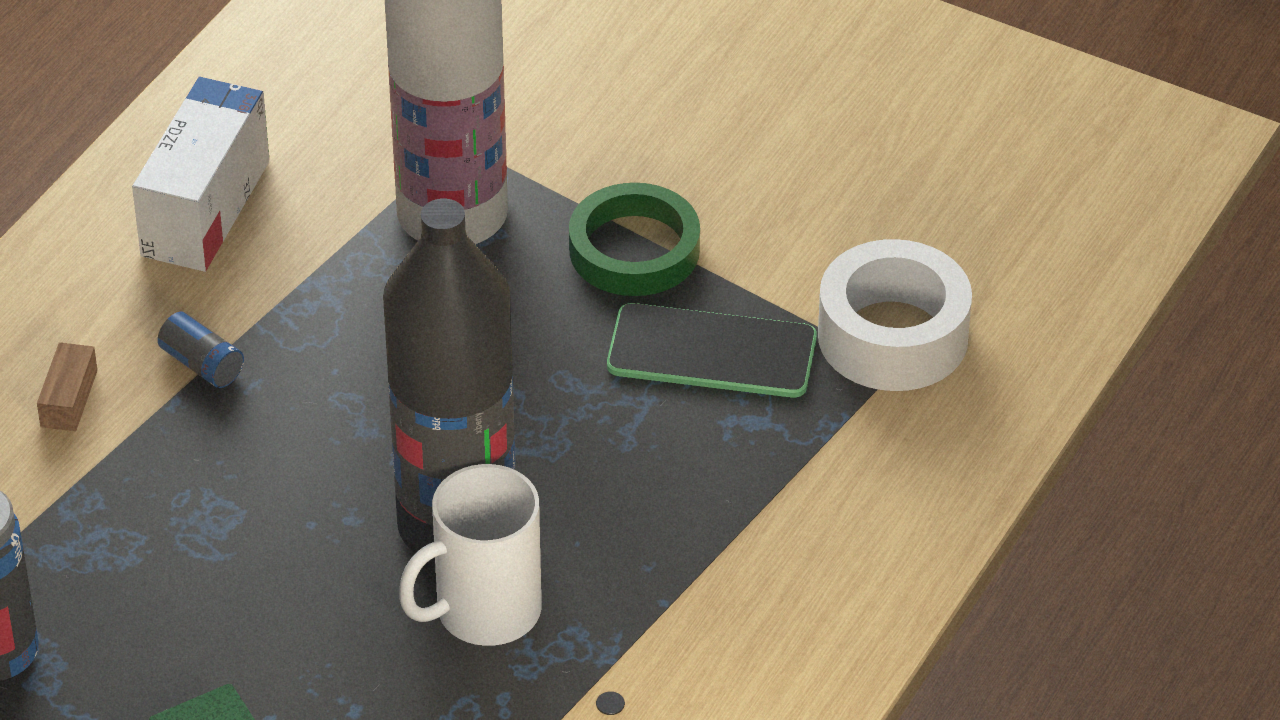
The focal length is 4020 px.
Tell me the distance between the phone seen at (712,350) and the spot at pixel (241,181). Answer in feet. 1.3
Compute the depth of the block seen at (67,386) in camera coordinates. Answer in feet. 9.9
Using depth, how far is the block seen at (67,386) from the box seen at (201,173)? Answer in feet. 0.7
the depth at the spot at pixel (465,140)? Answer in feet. 10.1
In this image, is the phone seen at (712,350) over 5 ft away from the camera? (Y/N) Y
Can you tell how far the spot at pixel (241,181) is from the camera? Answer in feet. 10.4
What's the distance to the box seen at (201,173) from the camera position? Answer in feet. 10.2
